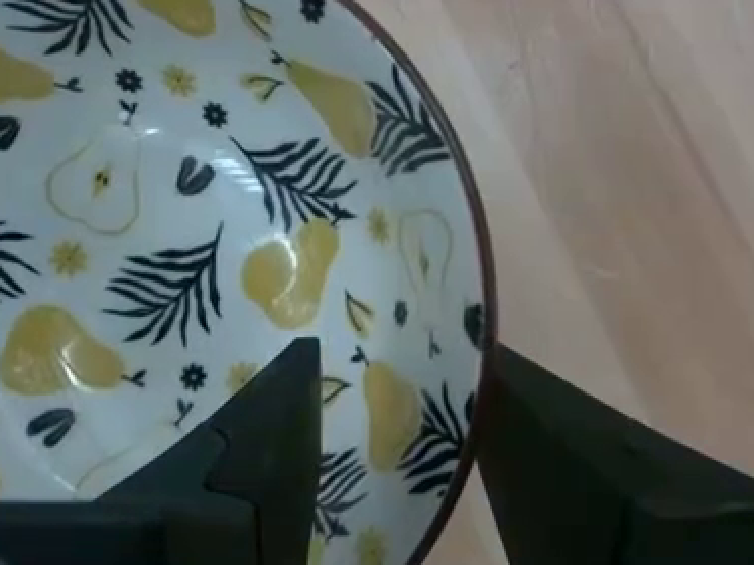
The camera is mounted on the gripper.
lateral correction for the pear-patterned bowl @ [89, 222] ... Left
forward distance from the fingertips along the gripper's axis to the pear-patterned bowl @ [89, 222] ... 3.1 cm
